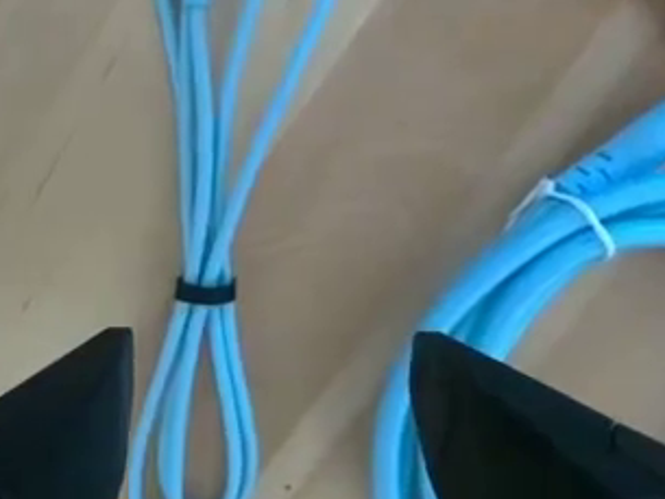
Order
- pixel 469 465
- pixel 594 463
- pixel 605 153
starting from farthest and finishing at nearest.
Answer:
pixel 605 153 → pixel 469 465 → pixel 594 463

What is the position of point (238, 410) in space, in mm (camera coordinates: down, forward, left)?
(39, 168, 23)

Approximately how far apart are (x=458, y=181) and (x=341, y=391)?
2.31 inches

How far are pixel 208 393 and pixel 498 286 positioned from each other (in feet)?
0.234

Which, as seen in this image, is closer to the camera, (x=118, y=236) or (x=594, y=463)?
(x=594, y=463)

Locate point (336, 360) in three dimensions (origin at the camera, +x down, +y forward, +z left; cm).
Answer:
(2.7, 17.8, 0.0)

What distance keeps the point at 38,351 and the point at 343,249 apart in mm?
75

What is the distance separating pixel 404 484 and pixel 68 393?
0.120 meters

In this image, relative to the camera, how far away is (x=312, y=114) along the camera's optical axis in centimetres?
16.1

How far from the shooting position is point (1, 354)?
0.494 ft

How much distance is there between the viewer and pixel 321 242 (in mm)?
169

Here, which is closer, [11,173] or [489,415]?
[489,415]

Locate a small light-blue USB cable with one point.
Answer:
(203, 253)

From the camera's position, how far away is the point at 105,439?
3.31 inches

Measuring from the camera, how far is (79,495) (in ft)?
0.245

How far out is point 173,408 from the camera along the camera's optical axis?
0.535 ft

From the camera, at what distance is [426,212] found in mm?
176

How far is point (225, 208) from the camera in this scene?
0.156 meters
